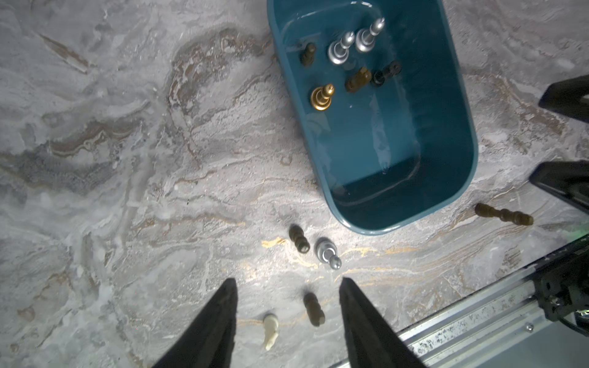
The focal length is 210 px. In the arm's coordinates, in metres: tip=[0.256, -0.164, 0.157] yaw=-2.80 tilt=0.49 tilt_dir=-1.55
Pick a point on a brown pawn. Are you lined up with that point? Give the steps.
Brown pawn: pixel (316, 313)
Going straight down, the gripper lands at: (269, 219)
Error right in the image ≈ 0.047 m
Error up in the image ≈ -0.091 m
Image right, in the arm's axes = (cos(yaw), sin(yaw)) = (cos(-2.80), sin(-2.80)) = (-0.942, -0.335)
Image up, in the arm's axes = (-sin(yaw), cos(yaw)) = (0.335, -0.942)
Move = error right × image right + error up × image up = 0.047 × (-0.942, -0.335) + (-0.091) × (0.335, -0.942) = (-0.075, 0.070) m
New position = tip + move = (0.256, -0.164) + (-0.075, 0.070) = (0.181, -0.094) m
Distance to move = √((-0.075)² + 0.070²) = 0.103 m
Lined up (within 0.02 m)? 0.103 ≥ 0.02, so no
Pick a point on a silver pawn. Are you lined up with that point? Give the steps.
Silver pawn: pixel (365, 36)
Going straight down, the gripper lands at: (269, 219)
Error right in the image ≈ 0.108 m
Error up in the image ≈ 0.195 m
Image right, in the arm's axes = (cos(yaw), sin(yaw)) = (cos(-2.80), sin(-2.80)) = (-0.942, -0.335)
Image up, in the arm's axes = (-sin(yaw), cos(yaw)) = (0.335, -0.942)
Move = error right × image right + error up × image up = 0.108 × (-0.942, -0.335) + 0.195 × (0.335, -0.942) = (-0.036, -0.220) m
New position = tip + move = (0.256, -0.164) + (-0.036, -0.220) = (0.220, -0.384) m
Distance to move = √((-0.036)² + (-0.220)²) = 0.223 m
Lined up (within 0.02 m)? 0.223 ≥ 0.02, so no
